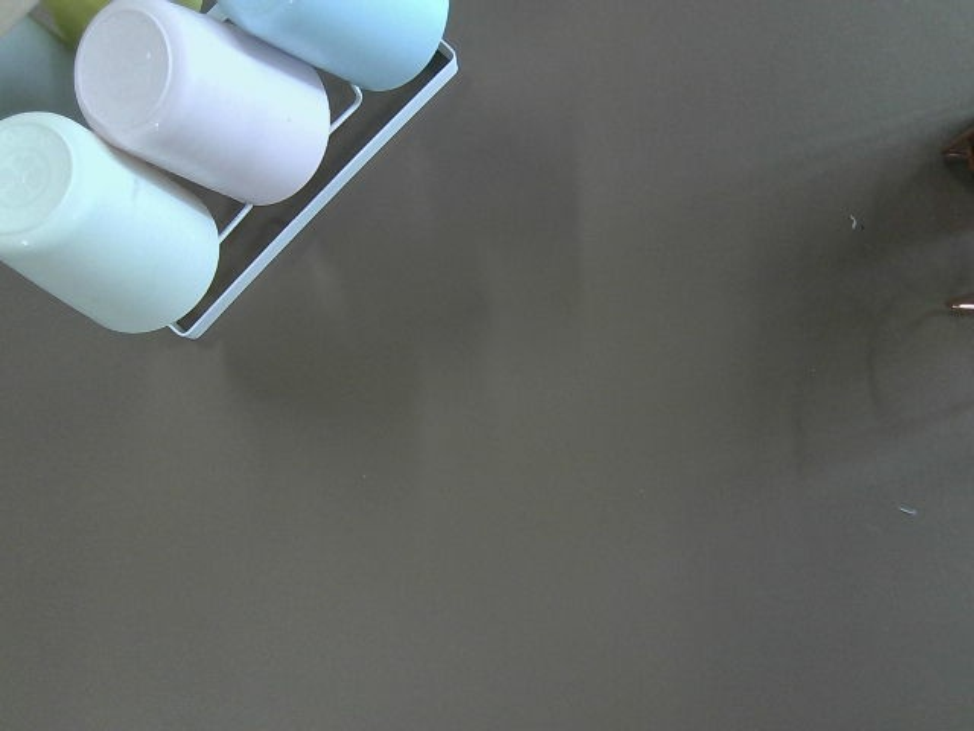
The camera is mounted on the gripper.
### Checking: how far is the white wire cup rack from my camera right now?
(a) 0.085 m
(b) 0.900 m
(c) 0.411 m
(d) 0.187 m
(c)

